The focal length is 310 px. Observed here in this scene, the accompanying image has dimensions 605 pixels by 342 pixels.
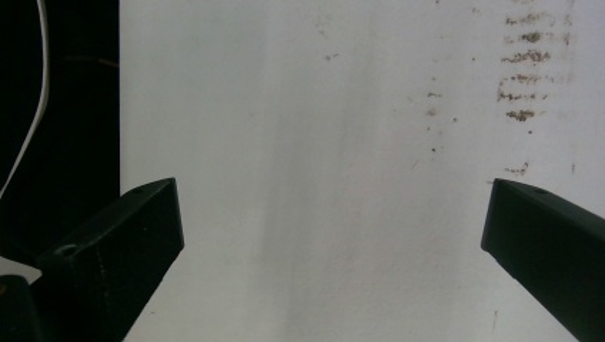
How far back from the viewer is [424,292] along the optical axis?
0.634ft

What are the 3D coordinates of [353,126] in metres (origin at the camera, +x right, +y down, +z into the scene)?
(0.031, -0.027, 0.182)

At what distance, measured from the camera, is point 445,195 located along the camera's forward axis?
0.187 m

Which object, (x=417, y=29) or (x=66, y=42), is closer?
(x=417, y=29)

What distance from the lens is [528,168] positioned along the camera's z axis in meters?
0.186

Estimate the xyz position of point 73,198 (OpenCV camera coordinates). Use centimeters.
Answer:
(-19.9, 2.4, 26.8)

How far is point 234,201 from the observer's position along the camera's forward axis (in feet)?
0.609

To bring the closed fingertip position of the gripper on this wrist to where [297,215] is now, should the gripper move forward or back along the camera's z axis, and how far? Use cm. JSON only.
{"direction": "forward", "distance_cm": 7.5}

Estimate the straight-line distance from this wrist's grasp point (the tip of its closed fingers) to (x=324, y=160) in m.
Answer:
0.073

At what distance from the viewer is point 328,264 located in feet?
0.625

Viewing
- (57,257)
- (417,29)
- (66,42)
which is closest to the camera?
(57,257)

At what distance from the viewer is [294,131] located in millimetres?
182

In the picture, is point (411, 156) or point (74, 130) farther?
point (74, 130)

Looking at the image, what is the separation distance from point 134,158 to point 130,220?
12.9 centimetres

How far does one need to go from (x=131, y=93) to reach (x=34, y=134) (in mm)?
155

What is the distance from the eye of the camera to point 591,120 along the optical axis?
184mm

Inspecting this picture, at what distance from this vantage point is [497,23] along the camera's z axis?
0.177 metres

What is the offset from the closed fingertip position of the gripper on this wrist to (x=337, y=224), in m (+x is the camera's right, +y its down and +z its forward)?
(0.013, 0.024, 0.076)

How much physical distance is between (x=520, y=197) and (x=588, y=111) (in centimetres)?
15.7

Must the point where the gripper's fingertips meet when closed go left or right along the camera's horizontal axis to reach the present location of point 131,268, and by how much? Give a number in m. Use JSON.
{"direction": "left", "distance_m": 0.047}

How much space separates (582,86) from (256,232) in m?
0.213

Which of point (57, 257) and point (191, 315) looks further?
point (191, 315)

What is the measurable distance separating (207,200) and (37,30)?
8.60 inches

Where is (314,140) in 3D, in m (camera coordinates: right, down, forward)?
(0.008, -0.018, 0.183)

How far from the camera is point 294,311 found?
0.634 ft

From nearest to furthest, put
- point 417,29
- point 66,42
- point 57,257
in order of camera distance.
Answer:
point 57,257, point 417,29, point 66,42
